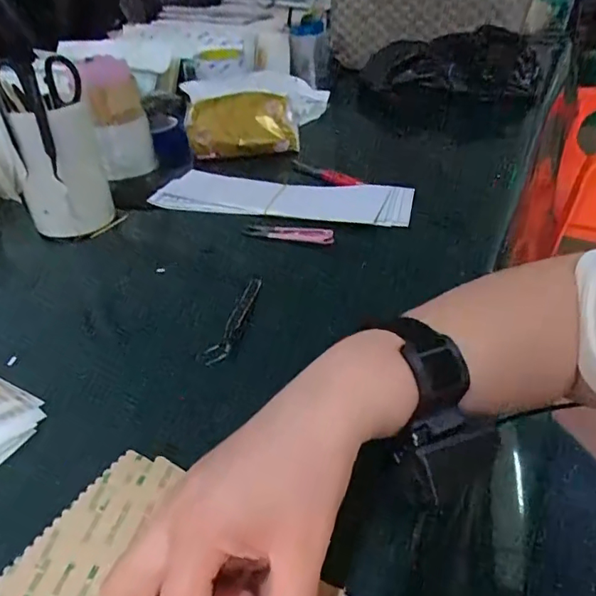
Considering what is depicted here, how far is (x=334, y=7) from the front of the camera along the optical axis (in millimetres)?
1032

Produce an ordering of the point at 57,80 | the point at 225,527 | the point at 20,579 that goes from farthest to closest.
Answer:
the point at 57,80
the point at 20,579
the point at 225,527

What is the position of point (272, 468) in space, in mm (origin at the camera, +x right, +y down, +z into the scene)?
(-11, 74, 219)

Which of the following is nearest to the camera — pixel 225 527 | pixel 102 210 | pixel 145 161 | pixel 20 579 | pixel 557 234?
pixel 225 527

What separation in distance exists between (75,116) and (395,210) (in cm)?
34.3

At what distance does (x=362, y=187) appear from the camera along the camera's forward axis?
1.926ft

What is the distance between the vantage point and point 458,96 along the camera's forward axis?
35.75 inches

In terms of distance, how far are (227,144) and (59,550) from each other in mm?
553

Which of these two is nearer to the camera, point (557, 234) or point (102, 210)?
point (102, 210)

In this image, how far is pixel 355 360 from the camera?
263 millimetres

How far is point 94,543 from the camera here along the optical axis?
0.877 ft

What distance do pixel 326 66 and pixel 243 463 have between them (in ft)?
3.171

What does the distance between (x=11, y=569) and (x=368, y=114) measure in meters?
0.999

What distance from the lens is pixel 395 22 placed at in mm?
936

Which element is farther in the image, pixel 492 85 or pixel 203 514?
pixel 492 85

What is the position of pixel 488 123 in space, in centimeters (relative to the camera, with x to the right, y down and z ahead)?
(38.2, -35.1, 100.6)

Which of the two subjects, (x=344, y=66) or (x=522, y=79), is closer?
(x=522, y=79)

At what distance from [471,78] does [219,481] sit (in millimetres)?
901

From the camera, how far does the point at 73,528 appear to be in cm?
27.5

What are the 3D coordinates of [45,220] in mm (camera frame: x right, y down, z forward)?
(-268, -83, 532)

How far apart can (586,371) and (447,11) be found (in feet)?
2.479

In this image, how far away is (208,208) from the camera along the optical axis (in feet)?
1.906

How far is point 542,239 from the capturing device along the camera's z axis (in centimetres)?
113.4
